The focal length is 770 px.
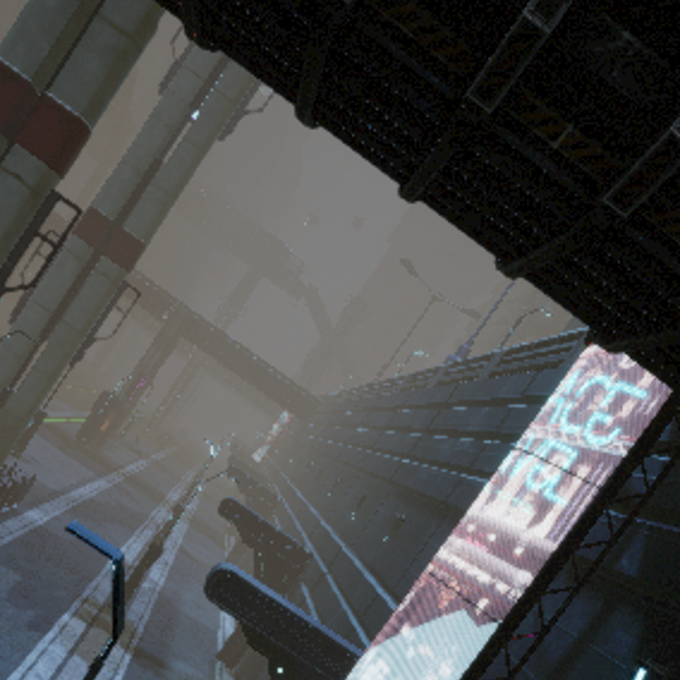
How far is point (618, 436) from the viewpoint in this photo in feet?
39.2

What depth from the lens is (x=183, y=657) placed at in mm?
22466

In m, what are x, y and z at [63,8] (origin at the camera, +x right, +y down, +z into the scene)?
(-5.34, -6.07, 15.80)

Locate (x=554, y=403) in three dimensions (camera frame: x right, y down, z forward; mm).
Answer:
(4223, 1421, 15949)

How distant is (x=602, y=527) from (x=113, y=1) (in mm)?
13046

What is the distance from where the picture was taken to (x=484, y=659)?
964 centimetres

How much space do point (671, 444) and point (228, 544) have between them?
42253mm

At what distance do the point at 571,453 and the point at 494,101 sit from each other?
7.92m

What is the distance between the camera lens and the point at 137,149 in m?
26.5

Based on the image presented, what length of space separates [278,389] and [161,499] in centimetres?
1493

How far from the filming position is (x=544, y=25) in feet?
20.2

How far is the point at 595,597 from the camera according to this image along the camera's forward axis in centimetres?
975

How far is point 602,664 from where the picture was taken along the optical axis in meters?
8.62

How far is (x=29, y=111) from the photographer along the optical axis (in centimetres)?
1607

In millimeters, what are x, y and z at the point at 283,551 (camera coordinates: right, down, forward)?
(-1896, 7240, 25072)

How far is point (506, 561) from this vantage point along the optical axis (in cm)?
1270

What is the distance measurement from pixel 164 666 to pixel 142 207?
1491cm

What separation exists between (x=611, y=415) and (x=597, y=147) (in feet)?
23.4
